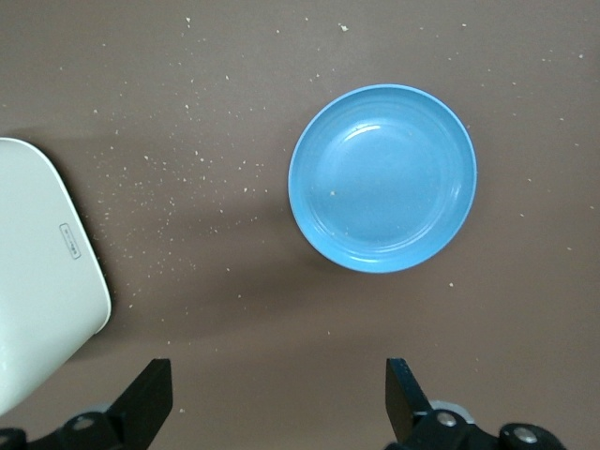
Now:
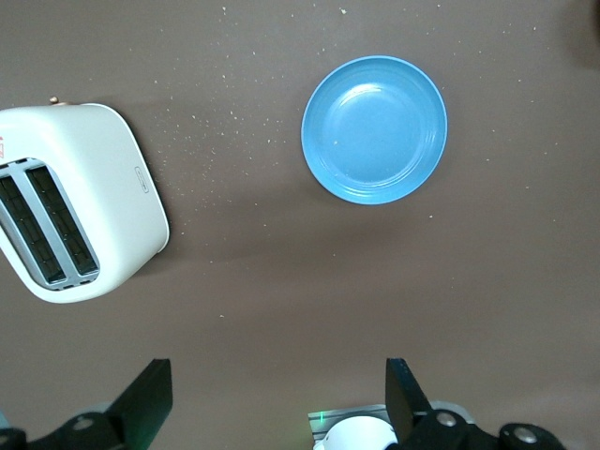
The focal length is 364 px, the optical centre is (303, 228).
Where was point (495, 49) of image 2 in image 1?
[532, 80]
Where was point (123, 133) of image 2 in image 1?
[46, 179]
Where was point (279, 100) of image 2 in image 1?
[260, 138]
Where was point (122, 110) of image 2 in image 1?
[48, 147]
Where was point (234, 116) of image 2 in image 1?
[201, 158]
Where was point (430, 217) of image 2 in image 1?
[451, 285]
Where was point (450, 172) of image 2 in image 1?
[476, 229]
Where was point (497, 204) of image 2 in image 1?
[532, 269]
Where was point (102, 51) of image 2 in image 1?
[21, 68]
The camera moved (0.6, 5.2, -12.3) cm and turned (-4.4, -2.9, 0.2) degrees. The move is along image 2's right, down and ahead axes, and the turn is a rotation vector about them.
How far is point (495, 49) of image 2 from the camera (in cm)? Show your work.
Same point in image 1: (532, 80)
Lens distortion: small
Without the rotation = (532, 80) rotated by (4.4, 2.9, -0.2) degrees = (567, 39)
Shift in x = 567 - 495 = 72 px
Pixels from centre = 567 - 303 = 264 px
Depth = (focal length * move right - pixels from centre * move ahead) / shift = (364 * 0.6 - 264 * (-12.3)) / 72 = (218.4 - (-3247.2)) / 72 = 3465.6 / 72 = 48.1 cm
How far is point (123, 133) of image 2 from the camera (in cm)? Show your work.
Same point in image 1: (46, 179)
Lens distortion: small
Without the rotation = (46, 179) rotated by (4.4, 2.9, -0.2) degrees = (69, 153)
Shift in x = 69 - 123 = -54 px
Pixels from centre = 69 - 303 = -234 px
Depth = (focal length * move right - pixels from centre * move ahead) / shift = (364 * 0.6 - (-234) * (-12.3)) / (-54) = (218.4 - 2878.2) / (-54) = -2659.8 / (-54) = 49.3 cm
